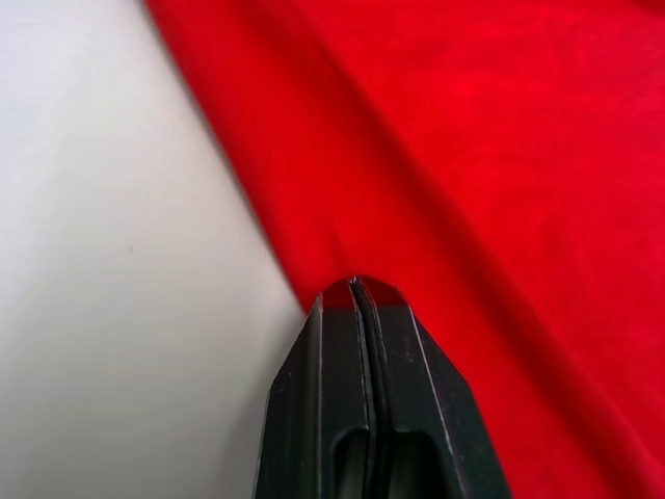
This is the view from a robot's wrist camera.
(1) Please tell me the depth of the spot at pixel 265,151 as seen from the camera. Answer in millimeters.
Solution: Estimated at 109 mm.
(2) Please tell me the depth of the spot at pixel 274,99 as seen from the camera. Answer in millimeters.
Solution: Estimated at 117 mm.
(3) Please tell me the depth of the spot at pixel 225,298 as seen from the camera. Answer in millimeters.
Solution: Estimated at 101 mm.
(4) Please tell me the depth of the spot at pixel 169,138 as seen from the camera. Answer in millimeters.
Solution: Estimated at 121 mm.
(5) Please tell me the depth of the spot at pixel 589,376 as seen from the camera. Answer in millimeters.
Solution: Estimated at 84 mm.
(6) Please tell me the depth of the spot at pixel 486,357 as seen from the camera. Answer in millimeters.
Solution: Estimated at 90 mm.
